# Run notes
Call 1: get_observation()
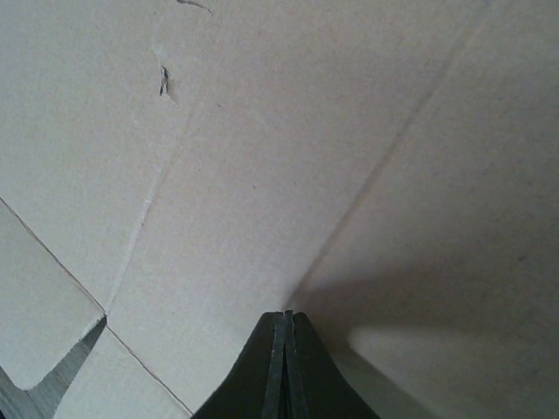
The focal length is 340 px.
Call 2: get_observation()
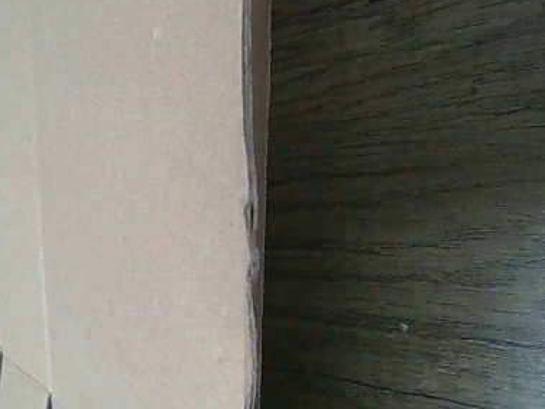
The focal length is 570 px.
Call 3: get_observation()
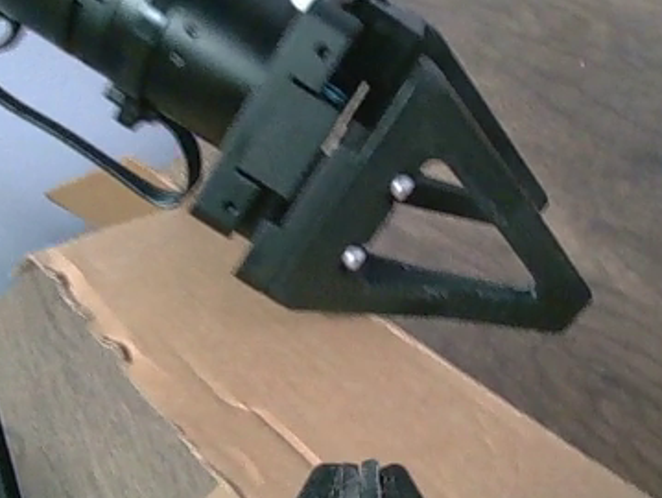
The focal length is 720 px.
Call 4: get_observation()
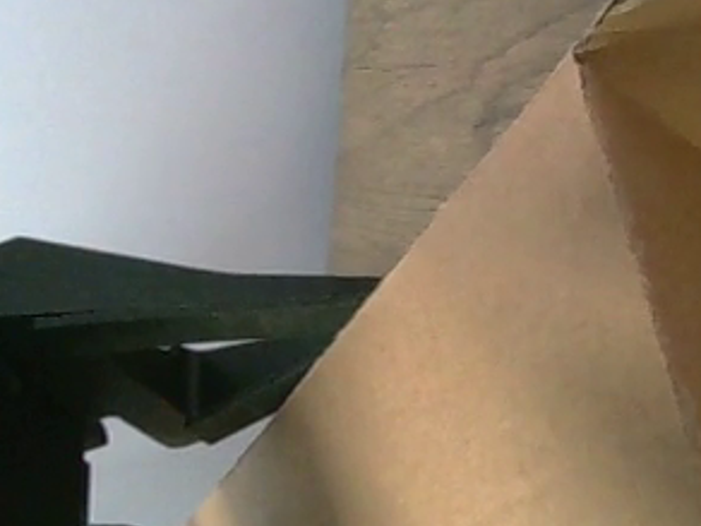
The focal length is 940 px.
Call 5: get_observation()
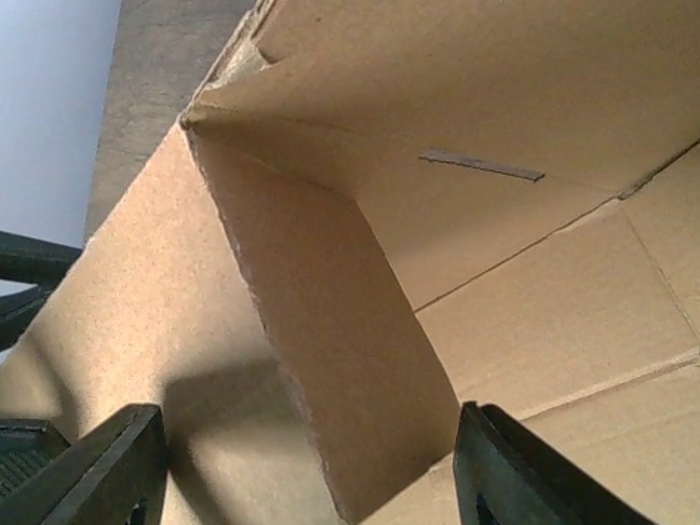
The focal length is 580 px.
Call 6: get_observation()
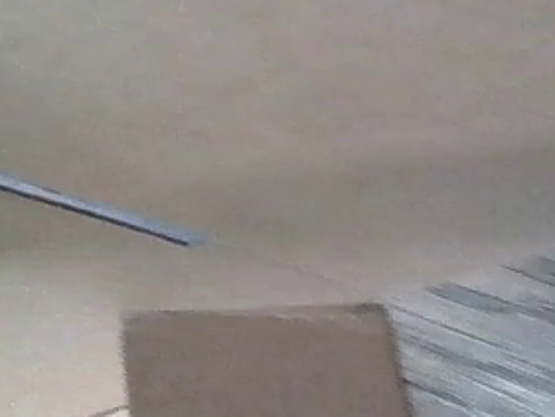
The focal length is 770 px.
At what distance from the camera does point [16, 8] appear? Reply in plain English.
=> It's 7.2 cm away.
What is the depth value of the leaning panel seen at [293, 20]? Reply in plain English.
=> Looks like 8.0 cm.
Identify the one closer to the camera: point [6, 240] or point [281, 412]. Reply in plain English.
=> point [6, 240]
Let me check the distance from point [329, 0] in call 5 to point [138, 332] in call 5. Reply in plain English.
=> Around 6.0 cm, point to point.
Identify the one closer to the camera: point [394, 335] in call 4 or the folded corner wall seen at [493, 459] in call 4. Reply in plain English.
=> It looks like the folded corner wall seen at [493, 459] in call 4 is nearer.
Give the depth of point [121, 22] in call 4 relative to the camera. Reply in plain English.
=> Maybe 68.2 cm.
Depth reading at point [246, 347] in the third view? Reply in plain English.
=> It's roughly 17.3 cm from the lens.
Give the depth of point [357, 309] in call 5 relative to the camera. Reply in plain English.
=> It's about 9.9 cm away.
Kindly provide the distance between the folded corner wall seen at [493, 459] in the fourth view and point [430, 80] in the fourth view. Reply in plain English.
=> roughly 44.5 cm
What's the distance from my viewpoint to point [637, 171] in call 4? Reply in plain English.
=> Depth: 10.4 cm.
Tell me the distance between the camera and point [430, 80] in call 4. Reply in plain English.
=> I'd estimate 54.0 cm.
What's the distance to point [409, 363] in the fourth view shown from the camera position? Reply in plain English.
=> Point [409, 363] in the fourth view shown sits about 13.7 cm away.
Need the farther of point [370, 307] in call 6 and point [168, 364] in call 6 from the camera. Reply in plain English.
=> That's point [370, 307] in call 6.
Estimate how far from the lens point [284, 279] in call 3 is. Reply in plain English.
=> About 17.3 cm.
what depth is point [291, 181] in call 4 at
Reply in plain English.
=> Its depth is about 73.7 cm.
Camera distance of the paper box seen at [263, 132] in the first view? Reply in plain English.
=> It's 9.3 cm away.
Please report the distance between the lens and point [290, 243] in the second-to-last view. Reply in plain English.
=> I'd estimate 9.2 cm.
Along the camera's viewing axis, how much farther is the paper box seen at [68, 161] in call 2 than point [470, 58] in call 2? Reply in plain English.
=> By about 12.2 cm.
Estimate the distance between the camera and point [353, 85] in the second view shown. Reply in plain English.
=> Roughly 18.4 cm from the viewpoint.
